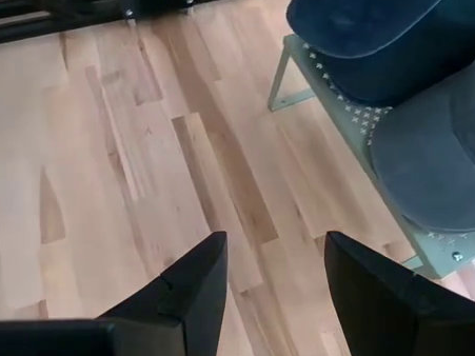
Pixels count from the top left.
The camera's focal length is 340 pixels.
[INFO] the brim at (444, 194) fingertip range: 25.9 cm
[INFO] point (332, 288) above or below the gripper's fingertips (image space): below
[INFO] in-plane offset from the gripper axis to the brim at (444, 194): right by 16.7 cm, down by 5.9 cm
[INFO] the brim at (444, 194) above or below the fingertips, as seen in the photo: above
